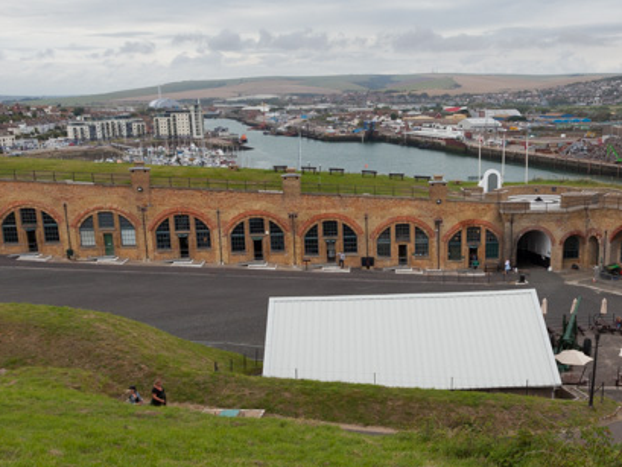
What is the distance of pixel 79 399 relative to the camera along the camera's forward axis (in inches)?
699

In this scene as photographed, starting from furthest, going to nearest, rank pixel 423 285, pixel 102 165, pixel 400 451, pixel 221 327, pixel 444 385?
pixel 102 165 → pixel 423 285 → pixel 221 327 → pixel 444 385 → pixel 400 451

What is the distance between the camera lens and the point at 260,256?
146ft

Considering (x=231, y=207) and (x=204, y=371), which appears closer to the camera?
(x=204, y=371)

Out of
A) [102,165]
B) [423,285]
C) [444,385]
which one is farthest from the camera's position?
[102,165]

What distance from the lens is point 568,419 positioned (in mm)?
17496

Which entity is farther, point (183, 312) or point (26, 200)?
point (26, 200)

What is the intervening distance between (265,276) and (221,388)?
20.2m

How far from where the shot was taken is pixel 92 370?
21.5 m

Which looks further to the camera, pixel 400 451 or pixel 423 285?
pixel 423 285

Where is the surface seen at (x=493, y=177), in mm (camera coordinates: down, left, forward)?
(-3904, -13054, 46483)

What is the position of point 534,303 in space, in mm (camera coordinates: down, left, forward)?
(2586, -8217, 23523)

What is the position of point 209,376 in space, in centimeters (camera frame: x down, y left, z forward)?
(440, 298, 2074)

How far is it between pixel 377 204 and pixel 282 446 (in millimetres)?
29697

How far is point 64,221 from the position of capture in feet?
149

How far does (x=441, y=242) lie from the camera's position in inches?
1670

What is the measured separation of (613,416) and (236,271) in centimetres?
2652

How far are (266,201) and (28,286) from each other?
14189mm

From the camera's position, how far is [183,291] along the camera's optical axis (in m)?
36.7

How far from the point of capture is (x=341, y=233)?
43339 mm

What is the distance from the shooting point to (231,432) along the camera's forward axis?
48.7 feet

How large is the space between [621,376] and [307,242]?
24.2 meters

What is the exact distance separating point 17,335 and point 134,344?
3699 millimetres
